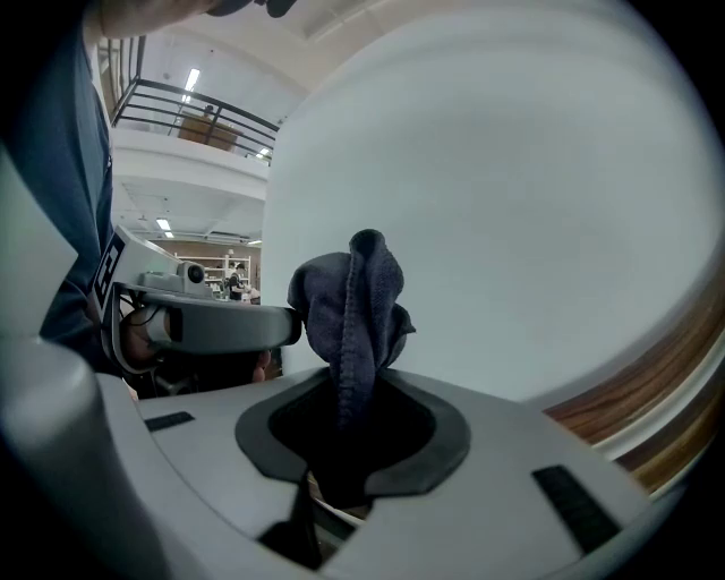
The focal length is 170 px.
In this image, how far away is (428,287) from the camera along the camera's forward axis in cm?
28.5

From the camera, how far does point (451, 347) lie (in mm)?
268

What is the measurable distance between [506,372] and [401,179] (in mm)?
391

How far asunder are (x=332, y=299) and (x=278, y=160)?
69.5 centimetres

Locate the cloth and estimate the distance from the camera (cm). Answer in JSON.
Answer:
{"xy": [352, 313], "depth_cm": 8.7}

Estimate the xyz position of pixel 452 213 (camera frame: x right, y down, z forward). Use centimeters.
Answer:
(14.9, -12.3, 25.3)

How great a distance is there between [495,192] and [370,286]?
0.281m

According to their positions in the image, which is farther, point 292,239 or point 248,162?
point 248,162

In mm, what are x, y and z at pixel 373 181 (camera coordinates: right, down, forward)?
(22, -223, 327)

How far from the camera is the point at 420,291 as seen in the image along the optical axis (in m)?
0.293

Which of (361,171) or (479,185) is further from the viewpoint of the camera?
(361,171)

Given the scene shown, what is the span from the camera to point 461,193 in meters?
0.240

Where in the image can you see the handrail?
(650,415)

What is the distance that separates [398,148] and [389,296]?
0.354 m

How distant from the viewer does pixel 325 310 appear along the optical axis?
93 mm

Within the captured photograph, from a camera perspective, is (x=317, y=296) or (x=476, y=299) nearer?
(x=317, y=296)

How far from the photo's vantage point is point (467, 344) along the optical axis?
25.2 cm

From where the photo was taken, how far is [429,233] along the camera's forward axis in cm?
27.7

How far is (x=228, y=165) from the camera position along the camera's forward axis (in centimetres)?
147.6
